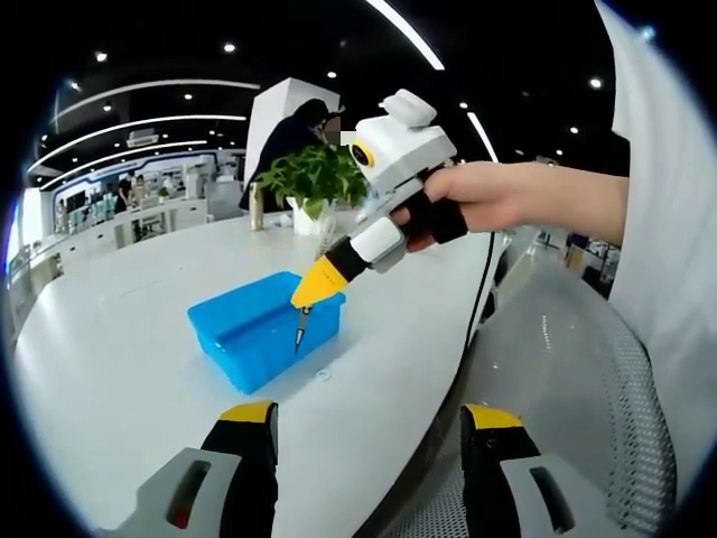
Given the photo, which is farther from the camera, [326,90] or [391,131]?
[326,90]

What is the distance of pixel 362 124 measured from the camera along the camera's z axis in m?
0.158

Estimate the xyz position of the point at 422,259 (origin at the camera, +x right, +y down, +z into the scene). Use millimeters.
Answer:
(147, -90, 661)

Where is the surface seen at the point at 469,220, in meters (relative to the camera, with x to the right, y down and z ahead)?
(0.087, -0.063, 0.190)

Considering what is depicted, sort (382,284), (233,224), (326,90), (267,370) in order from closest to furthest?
1. (267,370)
2. (382,284)
3. (233,224)
4. (326,90)

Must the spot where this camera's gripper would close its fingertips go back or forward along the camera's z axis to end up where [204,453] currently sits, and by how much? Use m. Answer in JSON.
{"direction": "back", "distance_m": 0.065}

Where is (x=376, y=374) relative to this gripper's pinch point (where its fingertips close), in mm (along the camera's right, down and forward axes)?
(2, 35, 136)

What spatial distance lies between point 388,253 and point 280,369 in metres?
0.165

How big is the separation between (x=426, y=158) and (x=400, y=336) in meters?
0.234

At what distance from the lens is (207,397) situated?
0.180 metres

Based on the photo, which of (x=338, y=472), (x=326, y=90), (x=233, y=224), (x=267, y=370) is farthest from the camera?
(x=326, y=90)

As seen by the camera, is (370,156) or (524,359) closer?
(370,156)

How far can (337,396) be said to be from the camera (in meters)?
0.218

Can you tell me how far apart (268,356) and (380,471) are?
0.145m

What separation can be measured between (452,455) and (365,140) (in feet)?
0.906

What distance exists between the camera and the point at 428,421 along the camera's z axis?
7.81 inches

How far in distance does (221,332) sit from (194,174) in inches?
128.73

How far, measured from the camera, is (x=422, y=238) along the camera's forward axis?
0.207 meters

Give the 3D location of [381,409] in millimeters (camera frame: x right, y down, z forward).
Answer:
(10, 115, 209)

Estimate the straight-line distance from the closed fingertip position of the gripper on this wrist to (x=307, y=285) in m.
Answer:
0.100

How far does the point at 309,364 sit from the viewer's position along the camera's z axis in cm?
25.3

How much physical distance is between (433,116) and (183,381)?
0.356 m

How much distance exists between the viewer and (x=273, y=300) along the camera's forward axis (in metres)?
0.332

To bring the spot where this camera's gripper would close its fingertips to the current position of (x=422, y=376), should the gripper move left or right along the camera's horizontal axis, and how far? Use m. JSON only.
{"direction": "right", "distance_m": 0.056}

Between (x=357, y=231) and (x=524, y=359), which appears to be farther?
(x=524, y=359)

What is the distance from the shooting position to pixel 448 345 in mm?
313

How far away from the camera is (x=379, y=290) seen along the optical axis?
0.446 m
